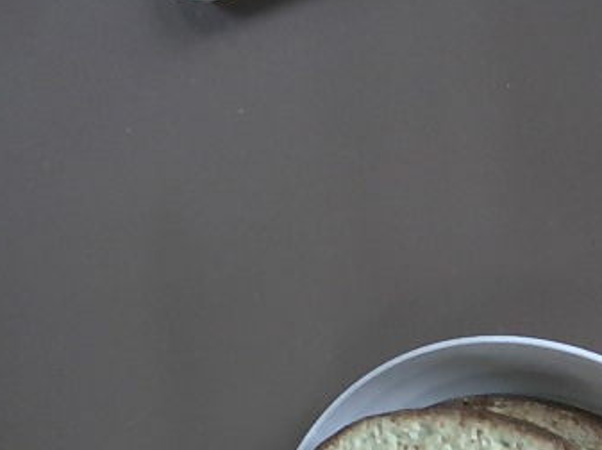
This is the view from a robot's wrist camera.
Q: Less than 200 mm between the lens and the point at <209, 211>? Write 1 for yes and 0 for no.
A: 0
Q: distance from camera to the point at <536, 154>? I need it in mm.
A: 275 mm
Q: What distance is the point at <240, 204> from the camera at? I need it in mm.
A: 367 mm
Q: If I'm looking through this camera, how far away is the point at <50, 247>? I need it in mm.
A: 459 mm
